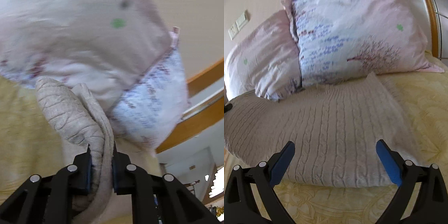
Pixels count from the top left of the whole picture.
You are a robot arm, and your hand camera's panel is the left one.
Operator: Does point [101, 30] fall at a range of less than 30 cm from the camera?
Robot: Yes
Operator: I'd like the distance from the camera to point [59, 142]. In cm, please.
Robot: Maybe 21.2 cm.
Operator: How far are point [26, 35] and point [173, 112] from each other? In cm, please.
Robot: Close to 54.0 cm.
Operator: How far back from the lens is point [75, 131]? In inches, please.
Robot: 4.5 in.
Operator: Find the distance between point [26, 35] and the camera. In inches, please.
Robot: I'd say 4.8 in.
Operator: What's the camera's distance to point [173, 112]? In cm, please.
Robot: The camera is 48.1 cm from point [173, 112].
